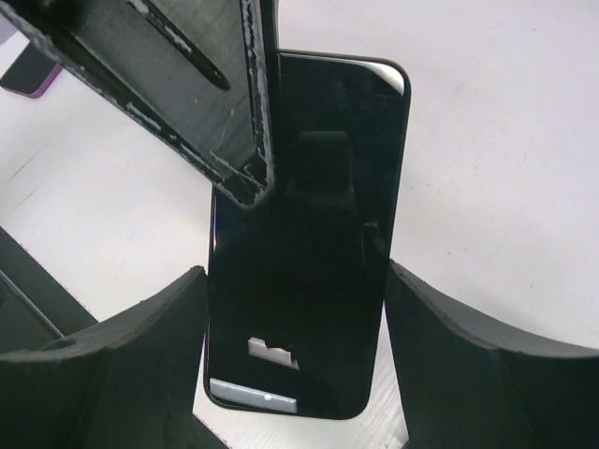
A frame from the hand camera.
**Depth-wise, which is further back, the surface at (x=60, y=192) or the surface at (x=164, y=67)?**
the surface at (x=60, y=192)

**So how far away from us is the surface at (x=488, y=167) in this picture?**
0.383m

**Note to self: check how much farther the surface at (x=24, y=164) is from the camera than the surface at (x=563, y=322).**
0.133m

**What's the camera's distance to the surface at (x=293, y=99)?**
0.126m

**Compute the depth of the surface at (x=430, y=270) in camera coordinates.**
0.349m

